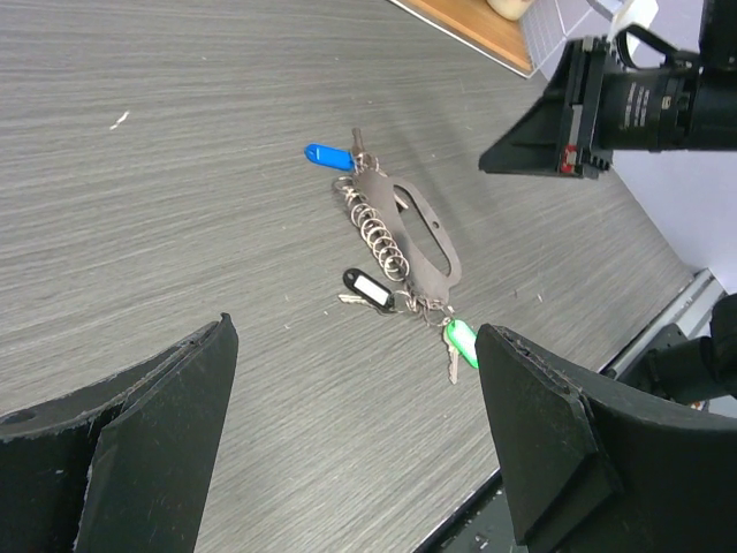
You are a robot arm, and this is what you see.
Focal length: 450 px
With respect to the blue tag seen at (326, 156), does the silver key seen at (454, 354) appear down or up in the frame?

Down.

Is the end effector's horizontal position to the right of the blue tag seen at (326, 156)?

Yep.

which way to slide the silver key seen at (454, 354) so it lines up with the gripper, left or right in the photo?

Left.

